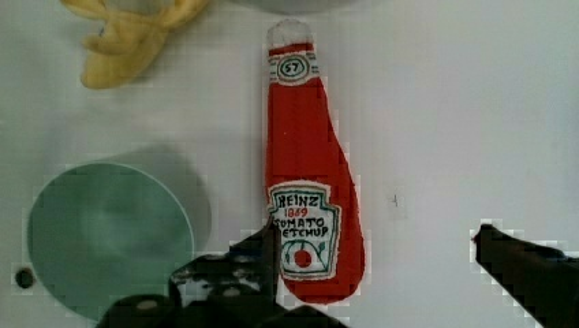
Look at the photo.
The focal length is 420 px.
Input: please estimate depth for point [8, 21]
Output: 13.9 in.
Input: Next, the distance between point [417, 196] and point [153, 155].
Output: 8.6 in.
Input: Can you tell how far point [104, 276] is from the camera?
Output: 13.2 in.
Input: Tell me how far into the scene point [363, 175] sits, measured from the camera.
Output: 13.6 in.
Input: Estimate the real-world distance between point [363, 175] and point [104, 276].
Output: 8.8 in.
